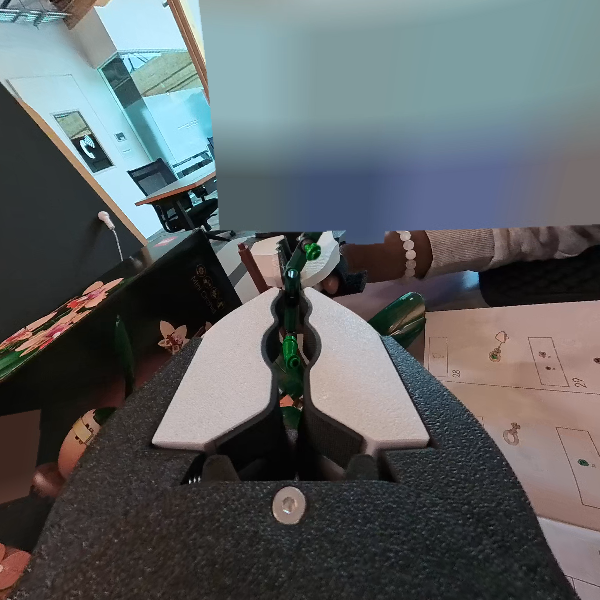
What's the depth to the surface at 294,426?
About 17.3 centimetres
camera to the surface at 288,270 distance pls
About 14.2 centimetres
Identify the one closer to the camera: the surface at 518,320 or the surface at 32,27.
The surface at 518,320
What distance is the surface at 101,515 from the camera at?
About 4.9 centimetres
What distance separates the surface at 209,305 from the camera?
About 27.4 centimetres
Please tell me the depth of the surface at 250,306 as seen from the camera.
About 11.1 centimetres
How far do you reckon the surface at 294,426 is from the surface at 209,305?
About 15.1 centimetres
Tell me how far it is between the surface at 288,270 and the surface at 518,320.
About 27.4 centimetres
